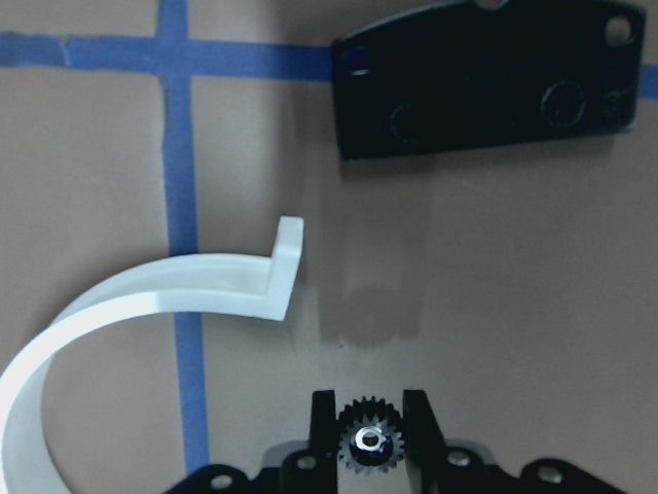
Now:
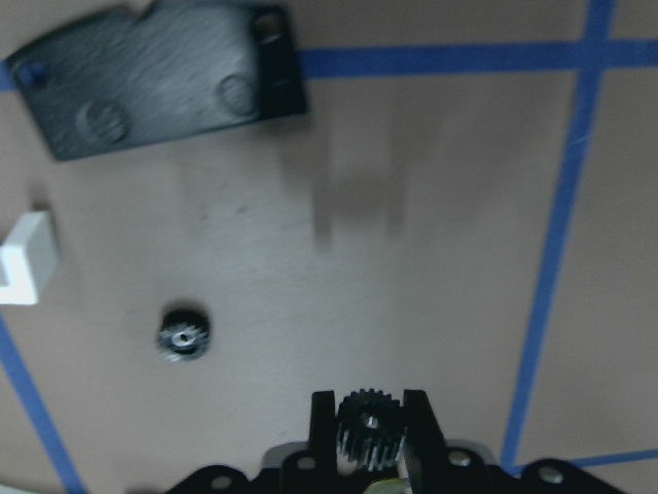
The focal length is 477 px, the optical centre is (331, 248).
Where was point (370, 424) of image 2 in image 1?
on the gripper
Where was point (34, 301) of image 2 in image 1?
[284, 316]
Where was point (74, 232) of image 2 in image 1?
[315, 246]
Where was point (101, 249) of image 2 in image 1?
[337, 269]
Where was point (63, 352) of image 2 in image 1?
[255, 385]
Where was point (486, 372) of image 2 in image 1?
out of view
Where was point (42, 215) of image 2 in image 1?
[298, 222]
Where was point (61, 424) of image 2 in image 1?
hidden
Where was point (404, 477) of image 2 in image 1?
on the gripper
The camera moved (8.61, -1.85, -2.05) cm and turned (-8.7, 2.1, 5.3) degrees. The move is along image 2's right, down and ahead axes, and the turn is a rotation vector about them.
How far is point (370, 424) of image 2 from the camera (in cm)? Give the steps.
In image 1: it moves with the camera, so can't triangulate
Depth ≈ 13.4 cm
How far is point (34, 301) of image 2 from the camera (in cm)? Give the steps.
In image 1: (284, 316)
Lens distortion: small
Without the rotation = (284, 316) rotated by (8.7, -2.1, -5.3) degrees = (270, 248)
Shift in x = 270 − 34 = 236 px
Pixels from centre = 270 − 331 = -61 px
Depth = (focal length × move right − pixels from centre × move ahead) / shift = (477 × 8.61 − (-61) × (-2.05)) / 236 = (4106.97 − 125.05) / 236 = 3981.92 / 236 = 16.9 cm
